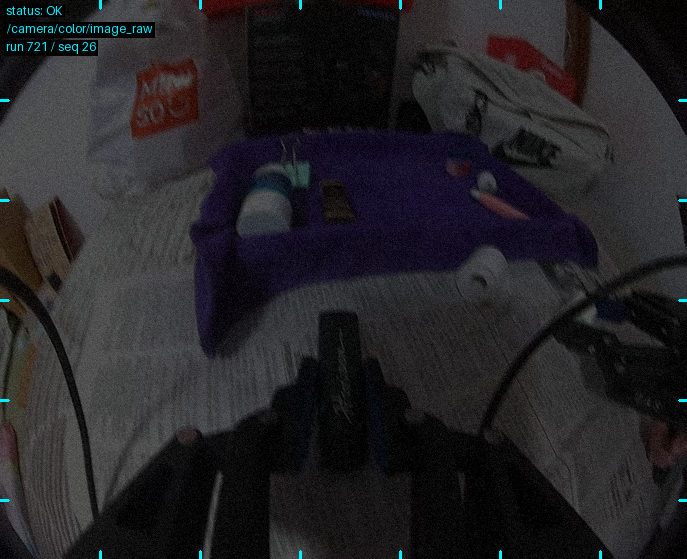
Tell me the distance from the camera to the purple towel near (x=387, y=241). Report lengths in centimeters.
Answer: 14.9 centimeters
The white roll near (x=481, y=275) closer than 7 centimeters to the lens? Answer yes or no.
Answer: No
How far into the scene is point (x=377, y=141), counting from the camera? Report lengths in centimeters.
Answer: 28.3 centimeters
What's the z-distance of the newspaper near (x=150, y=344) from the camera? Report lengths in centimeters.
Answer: 12.8 centimeters
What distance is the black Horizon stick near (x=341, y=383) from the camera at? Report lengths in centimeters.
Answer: 11.2 centimeters
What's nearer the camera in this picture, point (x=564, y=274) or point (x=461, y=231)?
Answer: Point (x=461, y=231)
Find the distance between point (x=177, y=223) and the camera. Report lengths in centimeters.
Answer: 21.1 centimeters
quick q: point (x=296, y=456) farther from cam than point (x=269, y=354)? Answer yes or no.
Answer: No
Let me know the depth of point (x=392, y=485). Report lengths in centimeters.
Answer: 9.0 centimeters
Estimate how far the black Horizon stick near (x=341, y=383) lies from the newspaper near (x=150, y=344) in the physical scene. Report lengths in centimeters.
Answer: 11.7 centimeters
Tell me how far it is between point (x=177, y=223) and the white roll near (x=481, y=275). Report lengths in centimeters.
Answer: 25.7 centimeters
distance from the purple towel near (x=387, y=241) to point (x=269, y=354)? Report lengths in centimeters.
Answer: 9.1 centimeters
